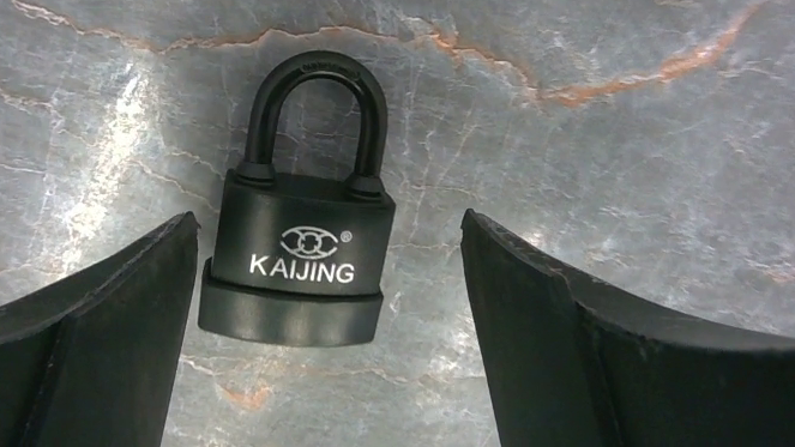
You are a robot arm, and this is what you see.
The z-distance from the camera to the black lock is 5.9 inches.
From one end to the other, the black lock is roughly 3.4 inches.
The black lock has a width of 2.0 inches.
